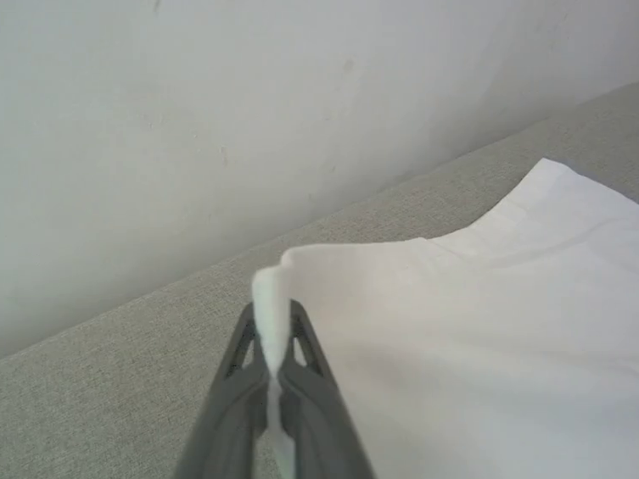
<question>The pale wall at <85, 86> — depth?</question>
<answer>approx. 25.1 cm</answer>
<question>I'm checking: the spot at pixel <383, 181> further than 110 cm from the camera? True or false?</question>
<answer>false</answer>
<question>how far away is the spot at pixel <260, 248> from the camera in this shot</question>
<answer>approx. 30.6 cm</answer>
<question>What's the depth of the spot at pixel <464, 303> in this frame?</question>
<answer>approx. 25.9 cm</answer>
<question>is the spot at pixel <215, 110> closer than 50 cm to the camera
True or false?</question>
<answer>true</answer>
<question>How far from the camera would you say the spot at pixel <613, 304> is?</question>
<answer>approx. 26.4 cm</answer>
